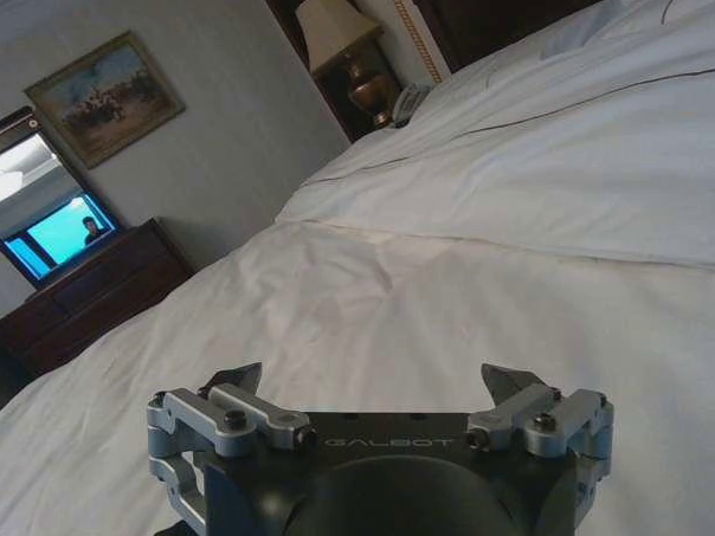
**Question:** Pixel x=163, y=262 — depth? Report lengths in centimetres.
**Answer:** About 285.1 cm from the camera.

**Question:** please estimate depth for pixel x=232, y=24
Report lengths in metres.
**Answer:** Pixel x=232, y=24 sits about 3.246 m away.

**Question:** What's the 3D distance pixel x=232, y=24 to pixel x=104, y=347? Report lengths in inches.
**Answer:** Straight line: 109.7 in.

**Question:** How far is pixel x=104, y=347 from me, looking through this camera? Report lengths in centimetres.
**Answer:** It's 126.9 cm away.

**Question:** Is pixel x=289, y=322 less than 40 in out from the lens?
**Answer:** Yes

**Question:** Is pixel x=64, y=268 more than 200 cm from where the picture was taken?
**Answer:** Yes

